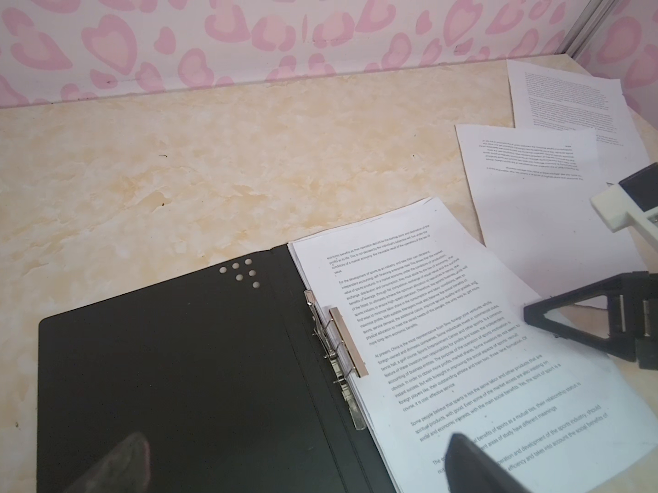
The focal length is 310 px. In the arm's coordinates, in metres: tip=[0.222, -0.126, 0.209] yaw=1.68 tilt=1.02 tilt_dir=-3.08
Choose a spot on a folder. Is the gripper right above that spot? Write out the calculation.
Folder: pixel (205, 362)
Spot straight below the gripper: (275, 471)
Offset right in the image ≈ -0.071 m
Offset up in the image ≈ 0.086 m
Image right, in the arm's axes = (cos(yaw), sin(yaw)) = (cos(1.68), sin(1.68)) = (-0.109, 0.994)
Image up, in the arm's axes = (-sin(yaw), cos(yaw)) = (-0.994, -0.109)
Move = offset right × image right + offset up × image up = -0.071 × (-0.109, 0.994) + 0.086 × (-0.994, -0.109) = (-0.078, -0.080) m
Goal = tip + move = (0.222, -0.126) + (-0.078, -0.080) = (0.144, -0.206) m
Distance to move = √((-0.078)² + (-0.080)²) = 0.112 m
Lined up (within 0.02 m)? 0.112 ≥ 0.02, so no
